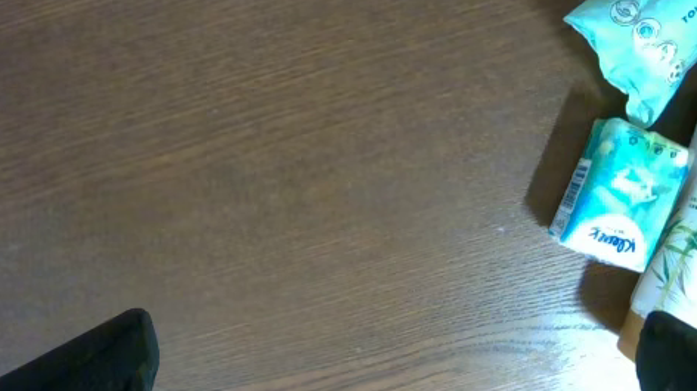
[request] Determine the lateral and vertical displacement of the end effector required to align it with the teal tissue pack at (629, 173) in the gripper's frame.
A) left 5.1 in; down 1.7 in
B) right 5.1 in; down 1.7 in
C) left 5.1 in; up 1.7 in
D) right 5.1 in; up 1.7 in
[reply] B
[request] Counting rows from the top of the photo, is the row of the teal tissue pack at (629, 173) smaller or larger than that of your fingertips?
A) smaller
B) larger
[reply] A
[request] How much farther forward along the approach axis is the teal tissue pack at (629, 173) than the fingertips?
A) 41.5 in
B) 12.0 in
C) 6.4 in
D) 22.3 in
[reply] C
